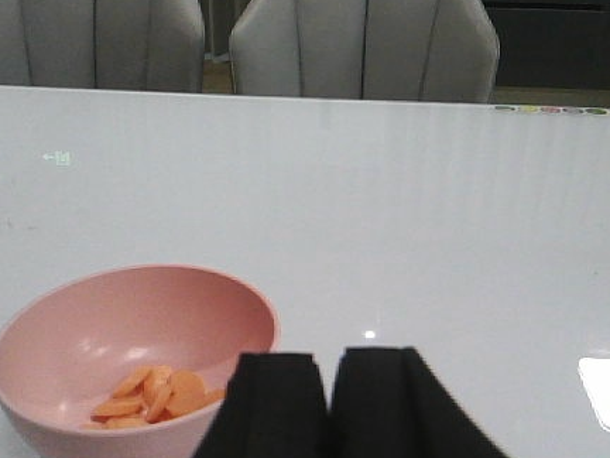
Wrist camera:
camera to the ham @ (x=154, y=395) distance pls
around 14.5 in
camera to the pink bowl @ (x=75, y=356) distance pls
around 15.1 in
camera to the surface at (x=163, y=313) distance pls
around 15.5 in
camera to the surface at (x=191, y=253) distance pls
around 21.0 in
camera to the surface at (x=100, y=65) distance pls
around 54.1 in
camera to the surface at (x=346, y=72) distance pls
around 51.0 in
